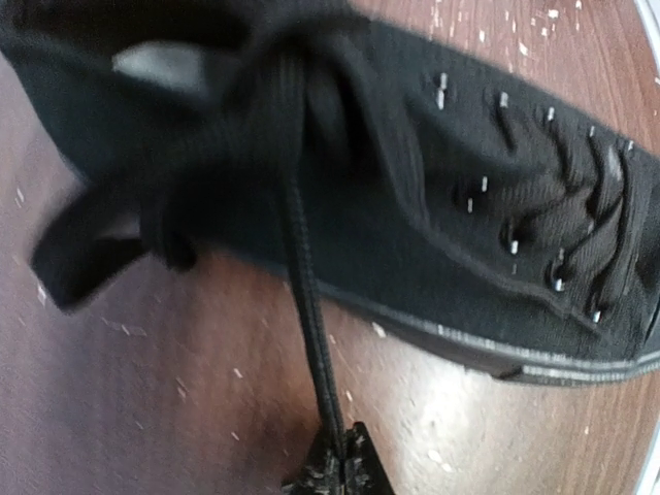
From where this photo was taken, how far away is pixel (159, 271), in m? Roughly 0.108 meters.
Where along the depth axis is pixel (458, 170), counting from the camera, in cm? Roughly 6.5 centimeters.
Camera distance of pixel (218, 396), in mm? Roughly 104 millimeters.
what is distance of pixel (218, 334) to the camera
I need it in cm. Roughly 10.7 centimeters.
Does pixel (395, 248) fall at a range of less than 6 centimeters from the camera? No.
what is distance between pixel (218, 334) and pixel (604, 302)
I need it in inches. Roughly 4.5 inches.
